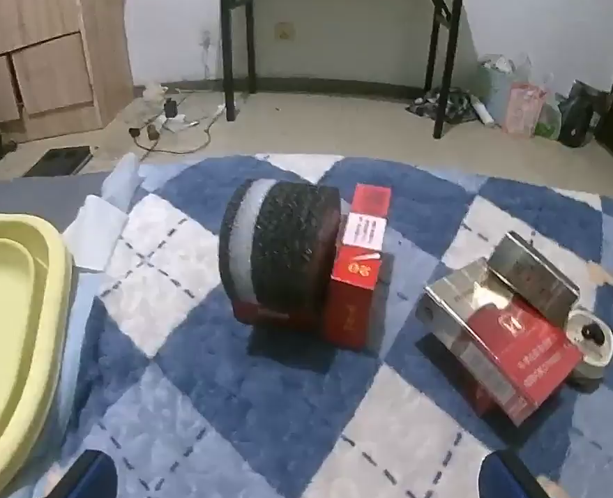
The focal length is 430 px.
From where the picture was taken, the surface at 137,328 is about 0.270 m away.
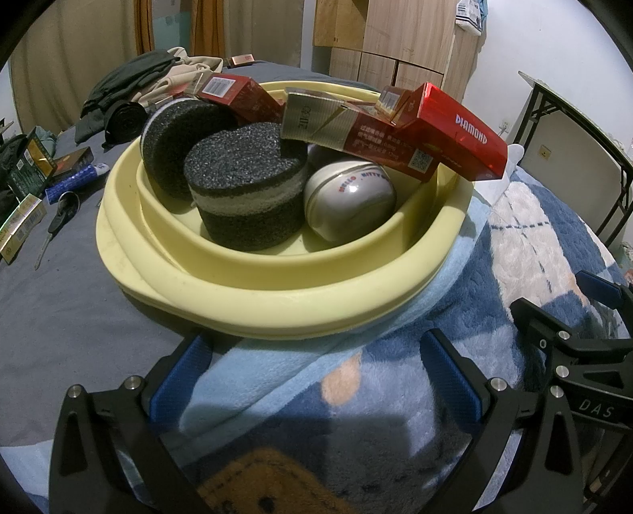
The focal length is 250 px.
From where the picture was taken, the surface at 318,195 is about 0.101 m away.
